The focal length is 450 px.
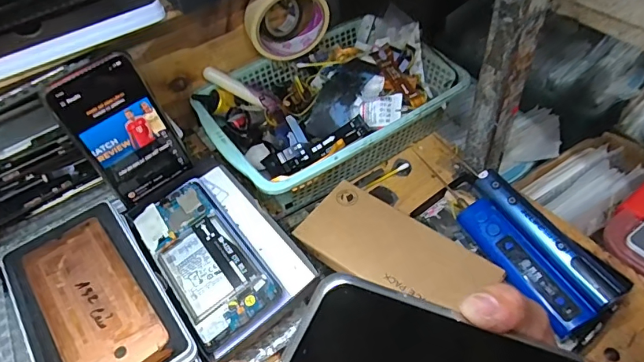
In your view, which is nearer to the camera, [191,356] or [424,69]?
[191,356]

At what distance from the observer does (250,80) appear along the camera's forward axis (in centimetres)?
54.0

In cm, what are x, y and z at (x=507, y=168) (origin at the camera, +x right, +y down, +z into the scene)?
(25.7, -1.8, 63.0)

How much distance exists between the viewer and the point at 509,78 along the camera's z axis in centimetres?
38.3

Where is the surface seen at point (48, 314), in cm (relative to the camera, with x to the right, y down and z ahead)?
(-21.5, 10.5, 35.4)

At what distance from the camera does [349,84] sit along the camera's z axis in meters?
0.508

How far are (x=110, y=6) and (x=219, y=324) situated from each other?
0.257 meters

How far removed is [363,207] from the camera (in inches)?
16.93

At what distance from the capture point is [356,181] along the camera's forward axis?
49.9 cm

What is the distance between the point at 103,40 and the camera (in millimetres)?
361

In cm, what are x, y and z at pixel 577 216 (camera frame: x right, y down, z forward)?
(31.5, 4.4, 56.1)

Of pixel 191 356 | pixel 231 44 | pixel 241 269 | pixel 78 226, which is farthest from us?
pixel 231 44

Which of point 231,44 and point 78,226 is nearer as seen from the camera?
point 78,226

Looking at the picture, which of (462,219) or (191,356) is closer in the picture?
(191,356)

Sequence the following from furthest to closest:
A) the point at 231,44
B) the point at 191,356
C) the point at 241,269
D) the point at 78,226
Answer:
the point at 231,44, the point at 78,226, the point at 241,269, the point at 191,356

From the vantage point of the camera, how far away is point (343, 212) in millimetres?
427

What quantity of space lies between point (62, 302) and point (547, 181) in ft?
1.830

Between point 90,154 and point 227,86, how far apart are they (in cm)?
17.4

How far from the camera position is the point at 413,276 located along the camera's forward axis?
0.385 m

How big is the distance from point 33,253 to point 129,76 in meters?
0.174

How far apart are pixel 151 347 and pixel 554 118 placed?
1.892 feet

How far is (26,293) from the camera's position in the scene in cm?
36.6

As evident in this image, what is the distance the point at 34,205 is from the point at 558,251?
0.450m
